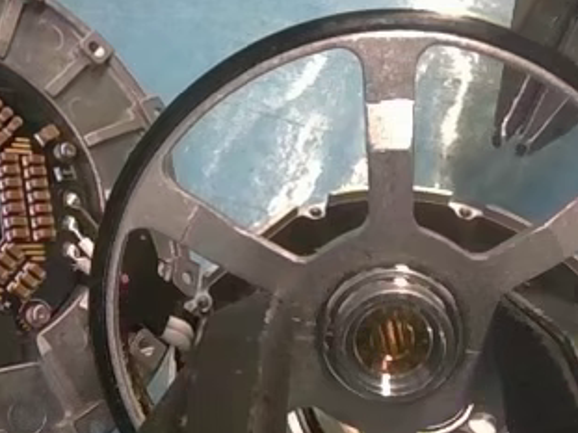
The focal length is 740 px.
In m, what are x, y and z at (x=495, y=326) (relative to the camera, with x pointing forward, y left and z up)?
(0.091, -0.026, -0.014)

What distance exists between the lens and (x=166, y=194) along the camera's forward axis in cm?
9.5

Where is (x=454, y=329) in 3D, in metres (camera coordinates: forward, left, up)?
(0.092, -0.021, -0.015)

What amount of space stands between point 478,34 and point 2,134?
0.272 ft

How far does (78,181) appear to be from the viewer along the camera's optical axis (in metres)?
0.136

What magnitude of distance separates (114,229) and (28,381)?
34mm

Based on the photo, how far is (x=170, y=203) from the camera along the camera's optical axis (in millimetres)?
95

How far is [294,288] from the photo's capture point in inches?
3.68

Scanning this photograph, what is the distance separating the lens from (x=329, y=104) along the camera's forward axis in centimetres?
23.2

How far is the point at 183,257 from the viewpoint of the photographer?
134 millimetres

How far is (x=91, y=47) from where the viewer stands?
5.60 inches

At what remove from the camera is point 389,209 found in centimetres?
9.0

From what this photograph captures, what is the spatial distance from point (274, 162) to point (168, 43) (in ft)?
0.209

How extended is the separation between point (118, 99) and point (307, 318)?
71 mm

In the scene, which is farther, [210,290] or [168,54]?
[168,54]

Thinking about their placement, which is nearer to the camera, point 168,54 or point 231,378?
point 231,378

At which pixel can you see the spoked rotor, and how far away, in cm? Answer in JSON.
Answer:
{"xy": [389, 149], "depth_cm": 9.0}

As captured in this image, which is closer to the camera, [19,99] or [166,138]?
[166,138]
